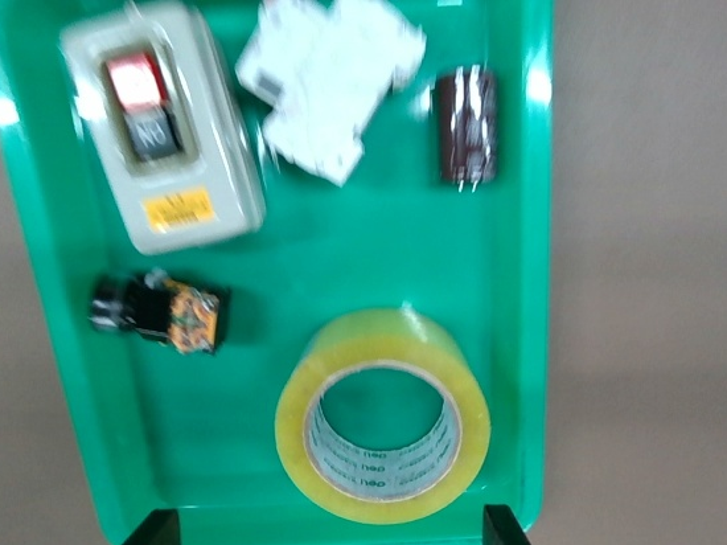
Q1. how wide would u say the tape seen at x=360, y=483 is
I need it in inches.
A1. 4.3 inches

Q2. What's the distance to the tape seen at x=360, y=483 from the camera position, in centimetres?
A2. 28.5 centimetres

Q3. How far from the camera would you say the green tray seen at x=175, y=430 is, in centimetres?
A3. 31.7 centimetres

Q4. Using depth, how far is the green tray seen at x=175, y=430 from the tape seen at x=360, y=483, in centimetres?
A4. 12.2 centimetres

